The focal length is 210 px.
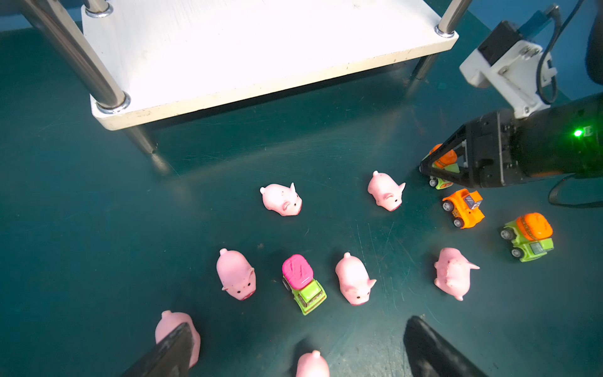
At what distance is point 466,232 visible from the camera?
27.3 cm

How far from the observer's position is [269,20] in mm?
292

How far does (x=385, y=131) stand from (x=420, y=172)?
7.8 centimetres

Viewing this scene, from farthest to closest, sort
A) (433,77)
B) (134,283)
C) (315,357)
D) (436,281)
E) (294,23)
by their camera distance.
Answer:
(433,77), (294,23), (436,281), (134,283), (315,357)

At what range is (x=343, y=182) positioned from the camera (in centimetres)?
28.2

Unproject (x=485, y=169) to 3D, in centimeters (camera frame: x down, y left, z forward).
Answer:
(-3.6, -18.6, 20.8)

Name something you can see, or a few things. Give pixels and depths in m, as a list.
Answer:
- pink-and-green truck [303, 284]: 0.199 m

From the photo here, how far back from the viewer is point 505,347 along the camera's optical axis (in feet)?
0.741

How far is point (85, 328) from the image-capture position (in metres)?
0.196

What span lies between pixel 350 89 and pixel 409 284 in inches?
11.44

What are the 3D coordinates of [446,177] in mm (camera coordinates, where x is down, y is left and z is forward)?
(-36, -186, 262)

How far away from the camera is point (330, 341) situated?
21.1 centimetres

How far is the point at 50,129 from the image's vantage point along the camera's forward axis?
27.0 cm

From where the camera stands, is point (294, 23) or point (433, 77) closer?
point (294, 23)

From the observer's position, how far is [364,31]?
0.302 meters

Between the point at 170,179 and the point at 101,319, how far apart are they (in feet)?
0.479

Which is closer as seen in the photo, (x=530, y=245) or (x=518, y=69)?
(x=518, y=69)

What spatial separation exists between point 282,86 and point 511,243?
13.68 inches
